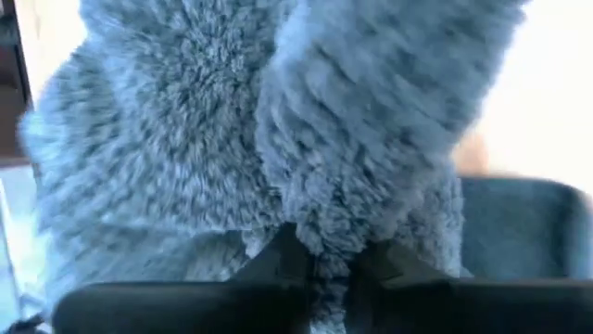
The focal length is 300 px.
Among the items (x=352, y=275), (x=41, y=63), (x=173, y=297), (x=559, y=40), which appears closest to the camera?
(x=173, y=297)

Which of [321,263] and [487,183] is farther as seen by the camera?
[487,183]

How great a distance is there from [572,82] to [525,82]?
1.9cm

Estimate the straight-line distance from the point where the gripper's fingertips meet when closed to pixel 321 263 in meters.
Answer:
0.033

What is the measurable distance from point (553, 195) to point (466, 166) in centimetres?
4.2

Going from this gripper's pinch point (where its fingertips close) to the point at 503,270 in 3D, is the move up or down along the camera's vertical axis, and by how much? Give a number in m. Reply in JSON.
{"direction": "down", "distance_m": 0.036}

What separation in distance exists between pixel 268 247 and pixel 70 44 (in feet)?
0.941

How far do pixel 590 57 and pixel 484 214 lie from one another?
88mm

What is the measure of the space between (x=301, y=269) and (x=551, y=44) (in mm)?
169

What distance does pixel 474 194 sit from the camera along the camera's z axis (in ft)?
0.532

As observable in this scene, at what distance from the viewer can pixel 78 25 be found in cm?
24.6

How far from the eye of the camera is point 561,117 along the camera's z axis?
0.147 metres

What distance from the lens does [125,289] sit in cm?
3.3

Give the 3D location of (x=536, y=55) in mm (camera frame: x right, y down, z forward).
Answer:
(119, -56, 147)

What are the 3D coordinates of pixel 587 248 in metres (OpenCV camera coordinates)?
(0.144, 0.039, 0.146)

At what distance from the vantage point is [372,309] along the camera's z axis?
0.202ft

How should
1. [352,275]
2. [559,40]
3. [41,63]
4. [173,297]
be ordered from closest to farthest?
1. [173,297]
2. [352,275]
3. [559,40]
4. [41,63]

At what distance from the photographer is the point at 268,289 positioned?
0.034 m

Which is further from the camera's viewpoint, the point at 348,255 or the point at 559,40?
the point at 559,40

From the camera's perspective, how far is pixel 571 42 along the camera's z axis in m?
0.142

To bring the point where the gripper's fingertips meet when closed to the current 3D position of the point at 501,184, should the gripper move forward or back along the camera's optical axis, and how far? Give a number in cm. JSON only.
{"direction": "forward", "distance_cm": 4.9}

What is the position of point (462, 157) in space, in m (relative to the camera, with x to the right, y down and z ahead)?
(0.092, -0.006, 0.165)

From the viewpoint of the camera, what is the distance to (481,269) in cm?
16.3

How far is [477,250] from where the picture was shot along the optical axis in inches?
6.43

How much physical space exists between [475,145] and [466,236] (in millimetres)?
50

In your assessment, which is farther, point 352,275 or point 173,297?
point 352,275

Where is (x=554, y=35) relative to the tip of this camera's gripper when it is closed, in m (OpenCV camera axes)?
(0.114, -0.082, 0.034)
